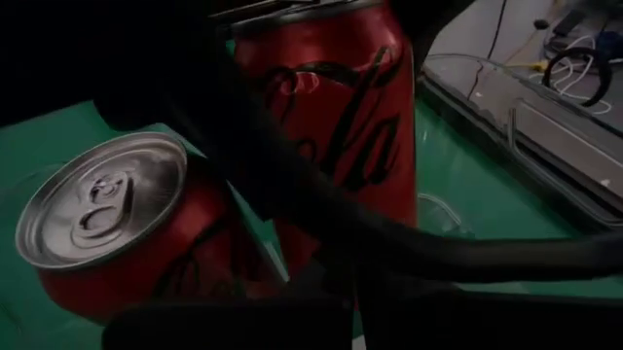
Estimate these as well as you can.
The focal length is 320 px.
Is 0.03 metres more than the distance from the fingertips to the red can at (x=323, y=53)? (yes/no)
No

